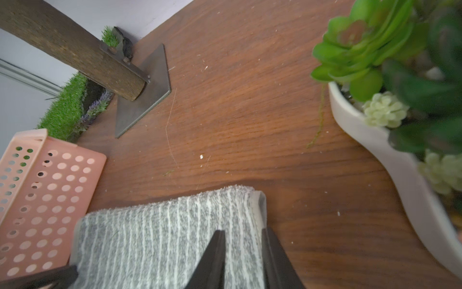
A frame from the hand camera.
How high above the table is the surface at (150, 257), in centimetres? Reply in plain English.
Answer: It's 1.7 cm up.
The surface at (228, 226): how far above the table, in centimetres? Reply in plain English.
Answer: Its height is 1.7 cm.
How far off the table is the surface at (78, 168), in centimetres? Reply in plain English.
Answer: Its height is 3.7 cm.
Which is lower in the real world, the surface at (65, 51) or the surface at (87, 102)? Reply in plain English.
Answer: It's the surface at (87, 102).
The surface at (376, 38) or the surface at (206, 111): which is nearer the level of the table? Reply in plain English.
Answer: It's the surface at (206, 111).
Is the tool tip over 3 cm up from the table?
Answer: yes
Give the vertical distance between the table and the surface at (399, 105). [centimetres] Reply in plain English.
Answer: It's 5.6 cm up.
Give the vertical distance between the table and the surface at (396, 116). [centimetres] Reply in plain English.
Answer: It's 5.3 cm up.
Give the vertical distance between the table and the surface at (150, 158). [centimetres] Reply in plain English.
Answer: Its height is 0.0 cm.
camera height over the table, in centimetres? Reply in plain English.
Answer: The camera is at 14.8 cm.
